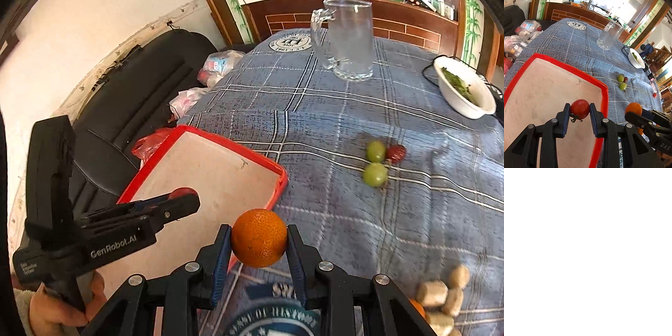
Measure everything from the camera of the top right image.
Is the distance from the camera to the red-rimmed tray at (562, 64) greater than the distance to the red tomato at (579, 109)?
yes

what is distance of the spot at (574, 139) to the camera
13 cm

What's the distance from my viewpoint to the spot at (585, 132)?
15 cm

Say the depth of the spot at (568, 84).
18 cm

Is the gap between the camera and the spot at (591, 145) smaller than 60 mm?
no

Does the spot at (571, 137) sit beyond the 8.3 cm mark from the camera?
yes

